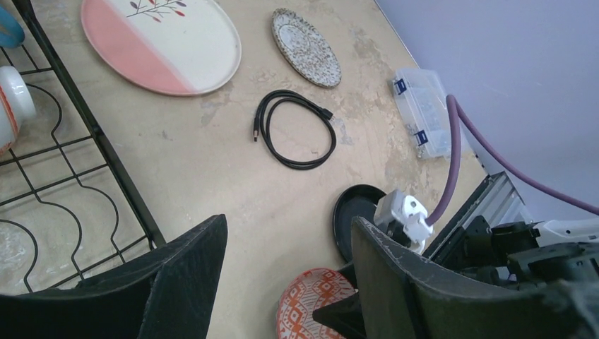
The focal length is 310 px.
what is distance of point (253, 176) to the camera Roughly 43.9 cm from the viewpoint.
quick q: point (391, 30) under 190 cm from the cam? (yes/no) yes
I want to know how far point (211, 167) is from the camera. Looks like 41.2 cm.
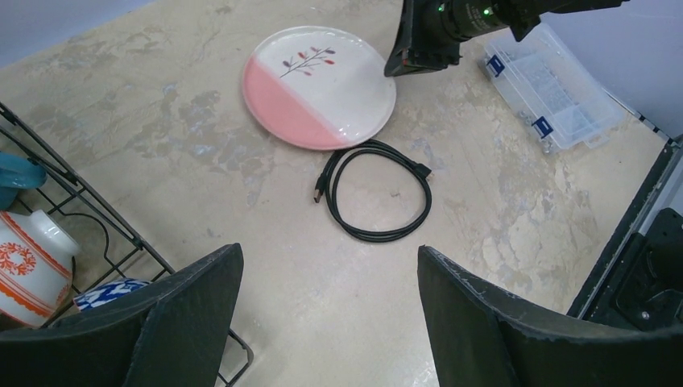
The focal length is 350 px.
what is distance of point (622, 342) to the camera Roughly 4.1 cm from the viewpoint.
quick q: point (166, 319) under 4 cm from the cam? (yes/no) no
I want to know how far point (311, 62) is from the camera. Looks like 50.2 cm.
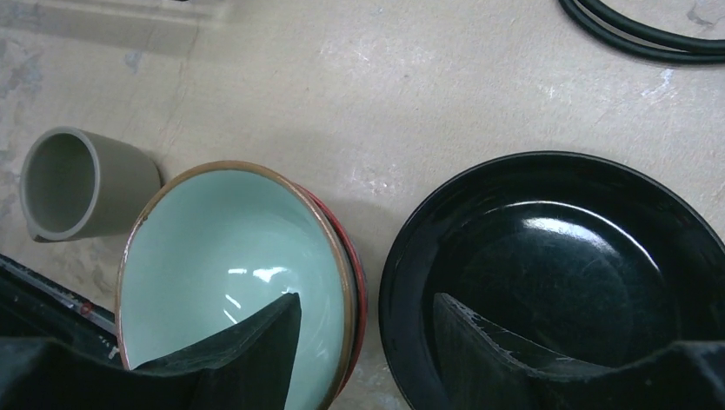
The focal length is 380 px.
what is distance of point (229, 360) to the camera Roughly 7.7 cm from the viewpoint.
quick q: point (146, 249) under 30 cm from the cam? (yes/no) yes
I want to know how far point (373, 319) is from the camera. Looks like 20.8 cm.
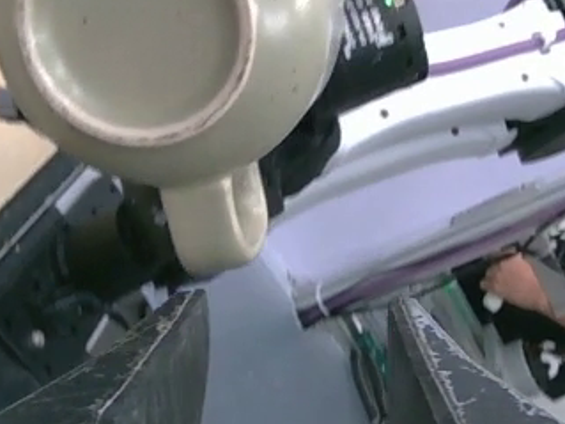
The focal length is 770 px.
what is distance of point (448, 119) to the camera Roughly 42.8 cm from the viewpoint.
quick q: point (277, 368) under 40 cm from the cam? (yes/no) no
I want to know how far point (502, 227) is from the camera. Looks like 76.6 cm.
